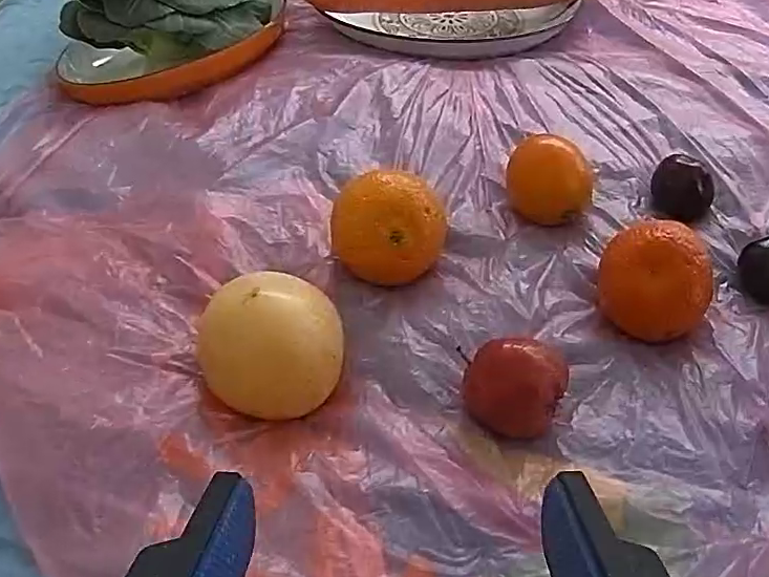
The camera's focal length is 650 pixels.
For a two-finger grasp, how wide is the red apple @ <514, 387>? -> Around 3.0 cm.
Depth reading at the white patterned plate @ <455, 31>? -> Around 37.1 cm.
